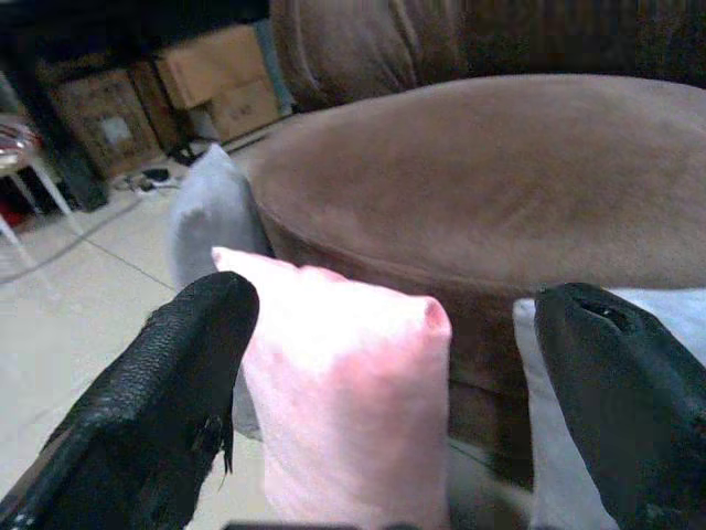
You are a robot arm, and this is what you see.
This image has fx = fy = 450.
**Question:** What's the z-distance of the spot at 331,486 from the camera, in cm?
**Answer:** 43.4 cm

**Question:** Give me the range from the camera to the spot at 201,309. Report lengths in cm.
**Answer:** 7.5 cm

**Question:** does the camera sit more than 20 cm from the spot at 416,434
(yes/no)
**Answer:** Yes

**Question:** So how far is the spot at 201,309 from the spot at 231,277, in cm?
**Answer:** 2.1 cm

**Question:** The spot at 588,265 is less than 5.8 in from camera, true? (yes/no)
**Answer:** No

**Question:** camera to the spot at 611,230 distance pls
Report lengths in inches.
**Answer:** 13.6 in

